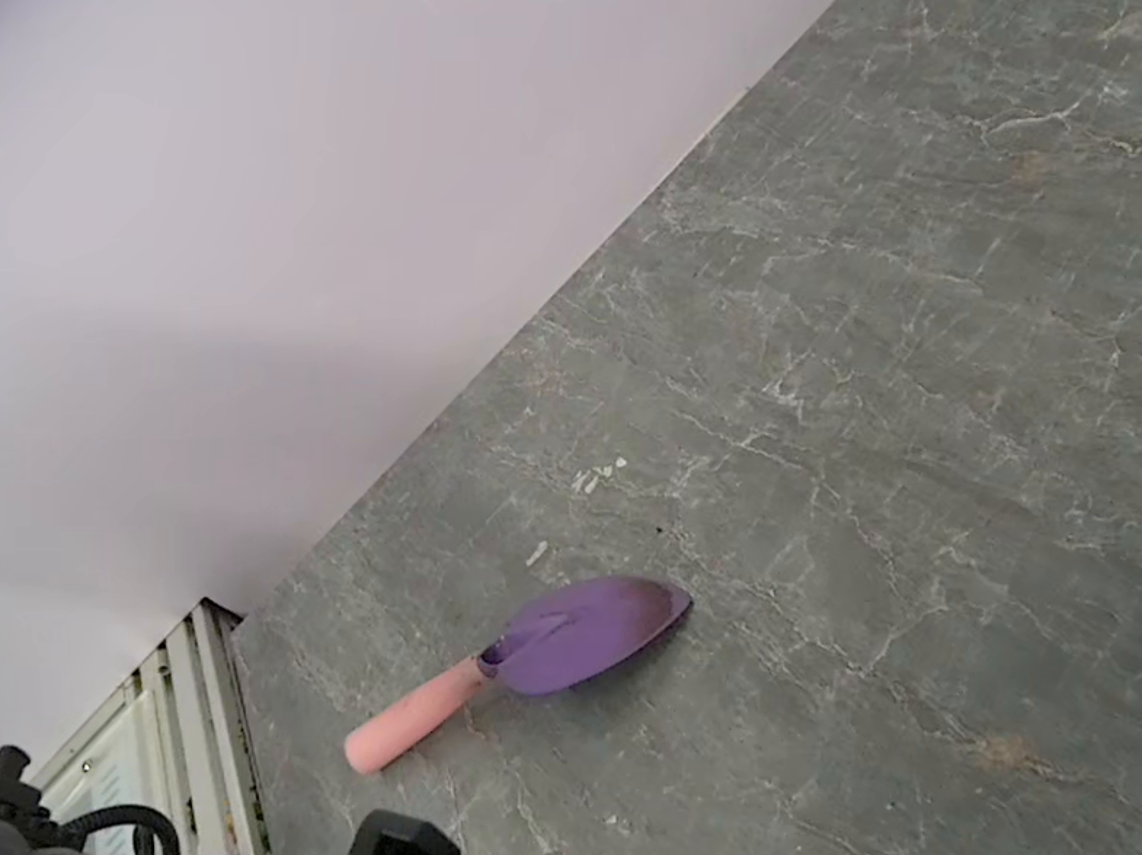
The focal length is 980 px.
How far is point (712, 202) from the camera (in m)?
0.62
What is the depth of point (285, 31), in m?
0.56
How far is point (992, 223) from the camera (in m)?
0.49
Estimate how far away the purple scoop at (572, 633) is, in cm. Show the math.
Physical span ≈ 10.3 cm
Edges: (487, 676), (671, 585)
Span in the image = √((671 - 487)² + (676 - 585)²) = 205 px
Distance from the camera = focal length · physical span / span in the image = 980 · 10.3 / 205 = 49.2 cm
